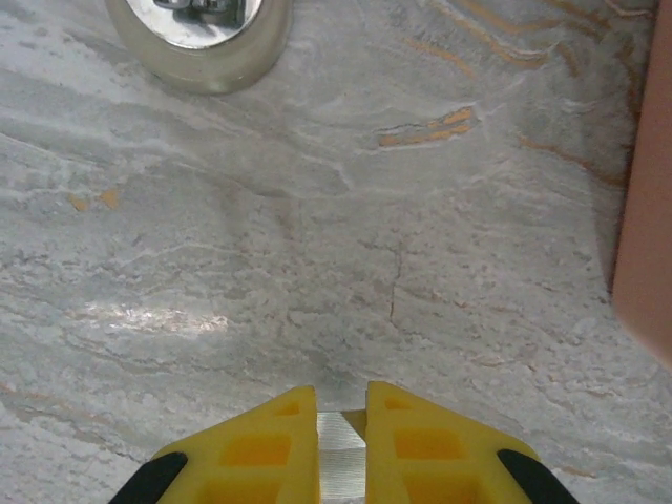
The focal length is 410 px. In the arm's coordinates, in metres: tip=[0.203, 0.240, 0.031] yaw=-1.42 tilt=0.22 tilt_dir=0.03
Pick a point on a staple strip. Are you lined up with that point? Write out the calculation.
Staple strip: at (339, 441)
Going straight down, the gripper lands at: (339, 366)
Gap right in the picture ≈ 0.000 m
Gap up in the picture ≈ -0.013 m
Picture right, in the arm's axes = (cos(yaw), sin(yaw)) = (cos(-1.42), sin(-1.42)) = (0.150, -0.989)
Picture up, in the arm's axes = (-sin(yaw), cos(yaw)) = (0.989, 0.150)
Move = gap right · picture right + gap up · picture up = 0.000 · (0.150, -0.989) + (-0.013) · (0.989, 0.150) = (-0.013, -0.002) m
New position = tip + move = (0.203, 0.240) + (-0.013, -0.002) = (0.190, 0.238) m
Length of the move = √((-0.013)² + (-0.002)²) = 0.013 m
Lined up (within 0.02 m)? 0.013 < 0.02, so yes
